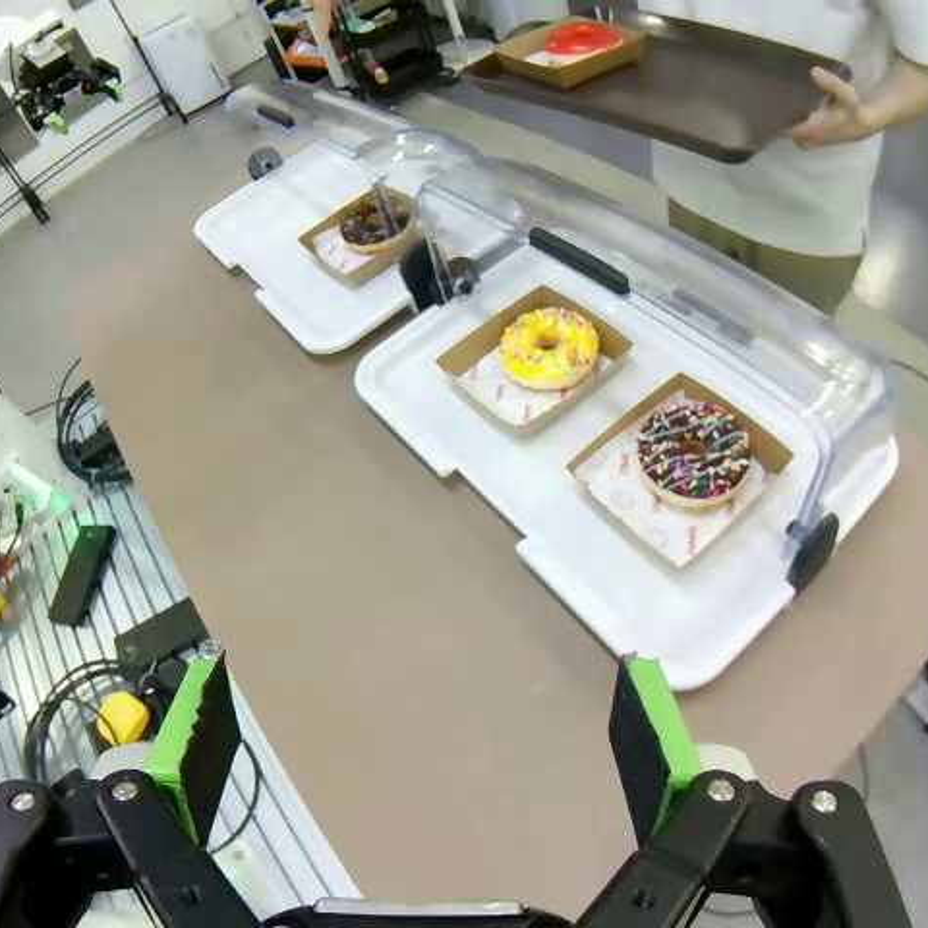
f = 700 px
The true width of the yellow donut at (551, 343) is 9 centimetres.
In terms of distance to the camera, between the yellow donut at (551, 343) and the white tray at (689, 617) the larger belongs to the yellow donut.
Measured from the camera, the cardboard box at (542, 406) is 62 centimetres away.
